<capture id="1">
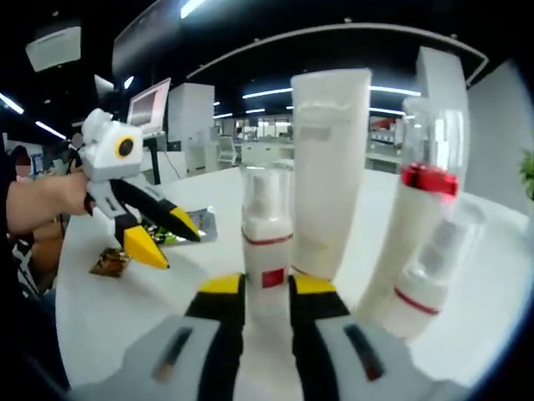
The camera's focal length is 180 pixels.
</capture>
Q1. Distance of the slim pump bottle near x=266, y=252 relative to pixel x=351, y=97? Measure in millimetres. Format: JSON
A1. {"result_mm": 103}

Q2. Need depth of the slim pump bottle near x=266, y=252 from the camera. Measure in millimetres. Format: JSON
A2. {"result_mm": 97}

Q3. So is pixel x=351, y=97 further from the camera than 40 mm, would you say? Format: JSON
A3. {"result": true}

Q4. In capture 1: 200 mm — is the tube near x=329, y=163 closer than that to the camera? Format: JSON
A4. {"result": true}

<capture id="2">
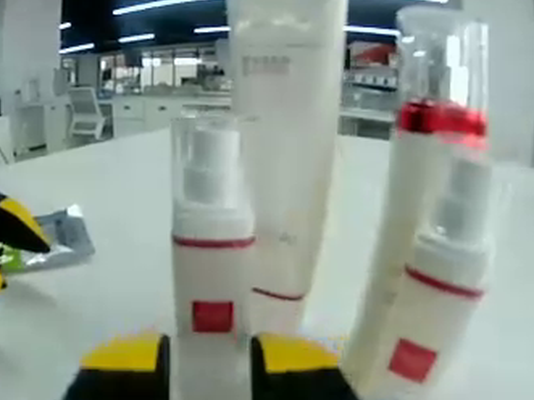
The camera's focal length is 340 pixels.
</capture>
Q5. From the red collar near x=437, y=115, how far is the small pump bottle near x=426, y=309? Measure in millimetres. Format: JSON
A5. {"result_mm": 66}

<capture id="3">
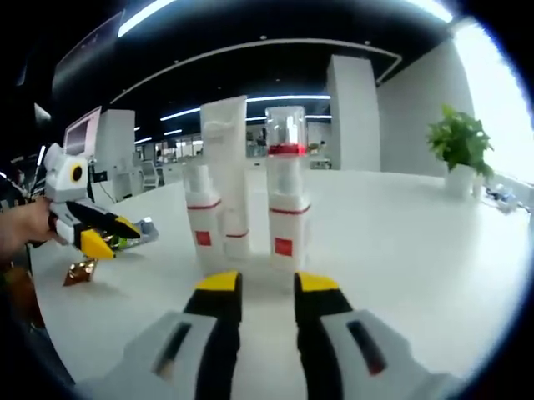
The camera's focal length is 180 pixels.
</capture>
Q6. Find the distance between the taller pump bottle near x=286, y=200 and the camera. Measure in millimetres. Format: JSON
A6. {"result_mm": 122}

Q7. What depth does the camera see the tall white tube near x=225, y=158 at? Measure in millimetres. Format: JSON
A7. {"result_mm": 173}

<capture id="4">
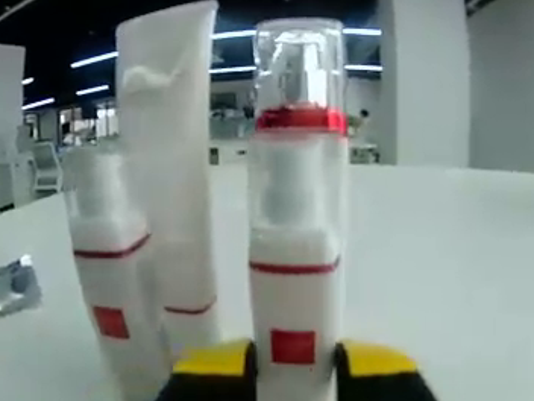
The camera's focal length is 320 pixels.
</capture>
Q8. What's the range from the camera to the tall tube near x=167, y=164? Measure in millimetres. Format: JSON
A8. {"result_mm": 141}

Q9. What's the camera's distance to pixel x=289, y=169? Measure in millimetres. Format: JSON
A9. {"result_mm": 92}

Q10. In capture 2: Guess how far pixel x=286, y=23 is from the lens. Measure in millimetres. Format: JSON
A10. {"result_mm": 127}

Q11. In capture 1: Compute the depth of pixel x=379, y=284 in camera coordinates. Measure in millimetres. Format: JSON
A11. {"result_mm": 88}

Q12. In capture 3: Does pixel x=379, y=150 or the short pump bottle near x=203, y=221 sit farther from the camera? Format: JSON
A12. {"result": "pixel x=379, y=150"}

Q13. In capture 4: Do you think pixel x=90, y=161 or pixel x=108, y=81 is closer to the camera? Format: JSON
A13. {"result": "pixel x=90, y=161"}

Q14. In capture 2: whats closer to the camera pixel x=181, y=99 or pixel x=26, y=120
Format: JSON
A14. {"result": "pixel x=181, y=99"}

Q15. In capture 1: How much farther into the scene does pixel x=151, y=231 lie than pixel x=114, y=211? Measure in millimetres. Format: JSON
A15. {"result_mm": 117}

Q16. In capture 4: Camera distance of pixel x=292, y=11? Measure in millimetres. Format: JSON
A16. {"result_mm": 3805}

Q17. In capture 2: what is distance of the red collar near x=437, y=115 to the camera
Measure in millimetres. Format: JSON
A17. {"result_mm": 110}

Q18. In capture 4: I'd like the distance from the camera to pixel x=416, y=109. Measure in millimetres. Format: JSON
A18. {"result_mm": 2367}

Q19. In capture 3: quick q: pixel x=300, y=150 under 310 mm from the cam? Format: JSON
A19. {"result": true}

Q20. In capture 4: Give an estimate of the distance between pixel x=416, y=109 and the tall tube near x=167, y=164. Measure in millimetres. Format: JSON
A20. {"result_mm": 2672}

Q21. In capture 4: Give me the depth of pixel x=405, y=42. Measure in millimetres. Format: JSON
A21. {"result_mm": 2248}

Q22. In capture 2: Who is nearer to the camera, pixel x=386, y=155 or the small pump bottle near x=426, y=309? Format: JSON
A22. {"result": "small pump bottle near x=426, y=309"}

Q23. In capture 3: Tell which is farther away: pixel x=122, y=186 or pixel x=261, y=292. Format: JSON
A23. {"result": "pixel x=122, y=186"}

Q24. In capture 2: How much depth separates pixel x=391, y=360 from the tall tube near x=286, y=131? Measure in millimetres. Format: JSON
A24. {"result_mm": 40}

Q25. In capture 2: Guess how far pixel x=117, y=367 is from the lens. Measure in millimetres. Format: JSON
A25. {"result_mm": 82}

